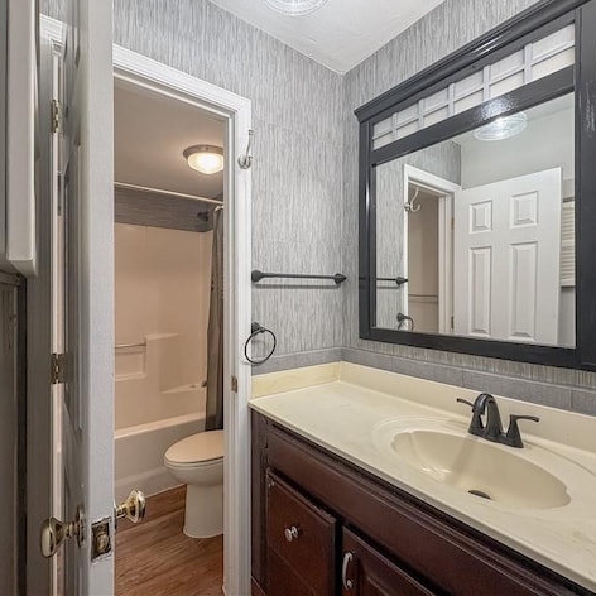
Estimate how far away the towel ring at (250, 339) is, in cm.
143.7
